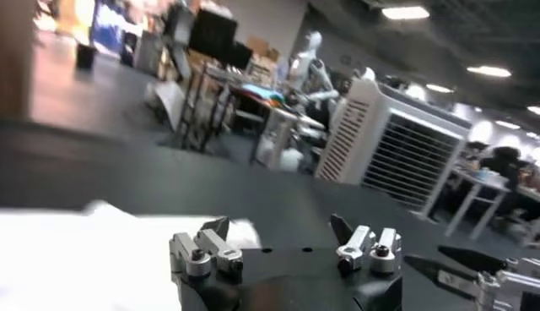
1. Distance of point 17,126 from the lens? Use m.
As far as I can tell, point 17,126 is 0.44m from the camera.
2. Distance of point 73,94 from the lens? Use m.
As far as I can tell, point 73,94 is 3.06m from the camera.
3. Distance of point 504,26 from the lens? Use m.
As far as I can tell, point 504,26 is 5.05m from the camera.
